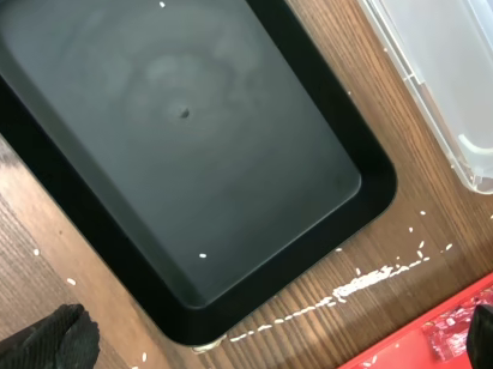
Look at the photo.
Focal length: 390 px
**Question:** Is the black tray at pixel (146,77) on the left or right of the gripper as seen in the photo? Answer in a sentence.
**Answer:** Relative to the gripper, the black tray at pixel (146,77) is on the left.

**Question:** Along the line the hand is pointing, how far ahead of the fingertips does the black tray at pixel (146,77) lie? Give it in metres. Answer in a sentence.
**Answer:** The forward offset of the black tray at pixel (146,77) from the gripper's fingertips along the approach axis is 0.210 m.

